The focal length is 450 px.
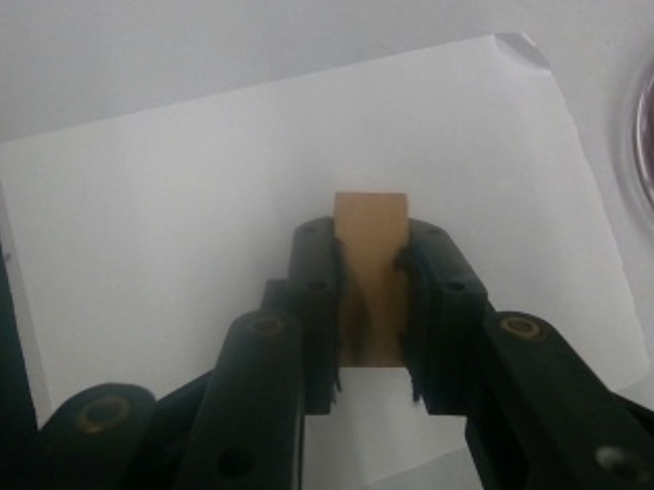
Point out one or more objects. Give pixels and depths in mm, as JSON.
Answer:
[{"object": "small tan wooden block", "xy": [370, 246], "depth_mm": 92}]

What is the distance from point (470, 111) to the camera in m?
0.121

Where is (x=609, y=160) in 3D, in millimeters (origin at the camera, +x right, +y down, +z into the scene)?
(78, -23, 124)

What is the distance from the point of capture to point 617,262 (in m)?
0.121

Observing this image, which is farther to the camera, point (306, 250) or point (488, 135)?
point (488, 135)

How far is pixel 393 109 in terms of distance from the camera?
119 millimetres

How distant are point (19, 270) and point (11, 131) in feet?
0.113

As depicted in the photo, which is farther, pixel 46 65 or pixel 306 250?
pixel 46 65

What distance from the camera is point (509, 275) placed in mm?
117

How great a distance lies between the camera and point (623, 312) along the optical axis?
4.69 inches

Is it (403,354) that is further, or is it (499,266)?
(499,266)

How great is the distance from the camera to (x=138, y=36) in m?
0.116

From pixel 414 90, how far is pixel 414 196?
2.9 cm

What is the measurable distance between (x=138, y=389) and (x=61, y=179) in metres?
0.071

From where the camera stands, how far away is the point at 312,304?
7.5 centimetres

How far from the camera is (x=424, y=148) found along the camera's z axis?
4.68 inches

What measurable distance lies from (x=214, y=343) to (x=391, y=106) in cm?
7.6

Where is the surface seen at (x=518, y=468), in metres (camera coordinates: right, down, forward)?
(0.026, 0.031, 0.061)
